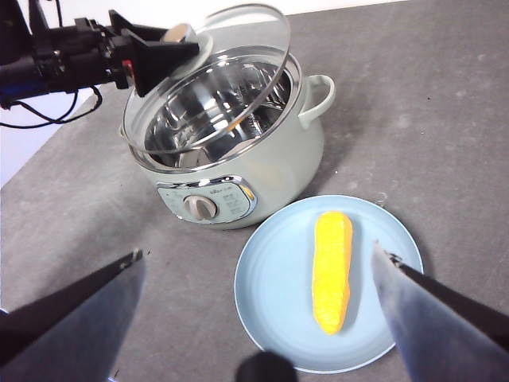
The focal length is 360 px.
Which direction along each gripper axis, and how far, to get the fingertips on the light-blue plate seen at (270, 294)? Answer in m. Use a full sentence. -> In the end effector's own frame, reaching the light-blue plate seen at (270, 294) takes a move of 0.011 m to the right, 0.185 m down and 0.231 m forward.
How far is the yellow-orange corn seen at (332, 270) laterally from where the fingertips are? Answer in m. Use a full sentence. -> The off-center distance of the yellow-orange corn seen at (332, 270) from the gripper centerline is 0.072 m to the right.
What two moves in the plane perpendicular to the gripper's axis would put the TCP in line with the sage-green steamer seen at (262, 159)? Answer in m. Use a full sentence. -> Aligning the claw with the sage-green steamer seen at (262, 159) in gripper coordinates takes 0.002 m to the right and 0.038 m down.
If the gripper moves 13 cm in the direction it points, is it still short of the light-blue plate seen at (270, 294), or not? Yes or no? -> yes
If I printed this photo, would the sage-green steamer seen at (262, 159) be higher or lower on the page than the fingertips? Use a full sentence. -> In the photo, the sage-green steamer seen at (262, 159) appears higher than the fingertips.
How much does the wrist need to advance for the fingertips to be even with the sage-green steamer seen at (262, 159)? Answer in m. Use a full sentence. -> Ignoring sideways offset, the sage-green steamer seen at (262, 159) is ahead of the fingertips along the approach axis by 0.273 m.
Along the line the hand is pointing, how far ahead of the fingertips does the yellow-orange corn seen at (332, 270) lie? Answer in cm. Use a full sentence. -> The yellow-orange corn seen at (332, 270) lies ahead of the gripper tips, along the gripper axis, by 20.3 cm.
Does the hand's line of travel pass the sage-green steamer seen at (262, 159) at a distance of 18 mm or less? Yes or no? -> no
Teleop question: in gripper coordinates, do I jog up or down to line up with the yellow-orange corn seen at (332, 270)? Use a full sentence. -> To aim directly at the yellow-orange corn seen at (332, 270), the end effector must shift, in its own frame, down.
